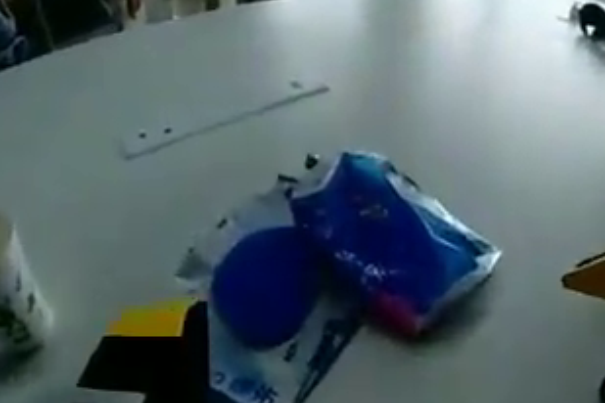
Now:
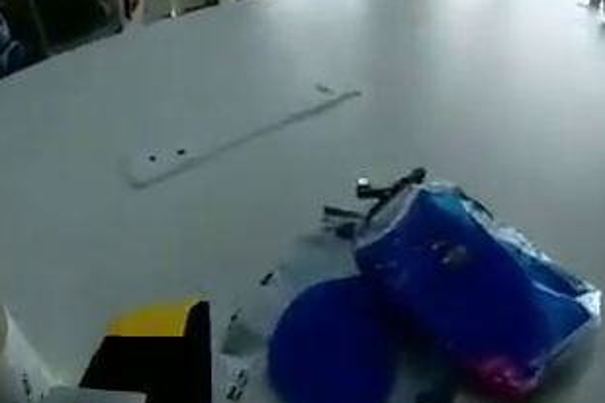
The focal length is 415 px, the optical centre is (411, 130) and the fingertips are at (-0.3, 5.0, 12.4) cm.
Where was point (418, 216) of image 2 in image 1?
[343, 177]
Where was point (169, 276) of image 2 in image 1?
[151, 232]
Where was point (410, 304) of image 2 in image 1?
[333, 250]
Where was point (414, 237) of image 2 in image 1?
[339, 194]
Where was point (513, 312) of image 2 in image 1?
[417, 261]
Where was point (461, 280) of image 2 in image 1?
[375, 232]
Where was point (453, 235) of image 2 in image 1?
[372, 195]
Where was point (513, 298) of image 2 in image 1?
[419, 250]
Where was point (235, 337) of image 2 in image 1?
[190, 265]
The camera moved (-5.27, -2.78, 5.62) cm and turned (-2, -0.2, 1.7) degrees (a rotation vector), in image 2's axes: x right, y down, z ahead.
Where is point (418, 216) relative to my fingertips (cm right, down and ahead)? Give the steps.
Match in image 1: (343, 177)
Lens distortion: small
Without the rotation = (343, 177) rotated by (2, 0.2, -1.7) degrees = (346, 164)
Disparity in x = 346 - 418 = -72 px
Pixels from centre = 346 - 411 = -65 px
Depth = (focal length * move right - pixels from centre * move ahead) / disparity = (415 * (-5.27) - (-65) * 5.62) / (-72) = (-2187.05 - (-365.3)) / (-72) = -1821.75 / (-72) = 25.3 cm
Right of the camera = (x - centre x) * depth / focal length = (418 - 411) * 25.3 / 415 = 0.4 cm
Down from the camera = (y - centre y) * depth / focal length = (216 - 130) * 25.3 / 415 = 5.2 cm
From the fingertips = (right, down, depth) - fingertips = (0.4, 5.2, 25.3) - (-0.3, 5.0, 12.4) = (0.7, 0.2, 12.9) cm
Between the fingers? no
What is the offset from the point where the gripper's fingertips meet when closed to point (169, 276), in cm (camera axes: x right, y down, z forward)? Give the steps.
Match in image 1: (151, 232)
Lens distortion: too large to triangulate
Depth ≈ 25.0 cm
Right of the camera ≈ -17.6 cm
Down from the camera ≈ 10.6 cm
From the fingertips = (right, down, depth) - fingertips = (-17.6, 10.6, 25.0) - (-0.3, 5.0, 12.4) = (-17.3, 5.6, 12.6) cm
Between the fingers? no
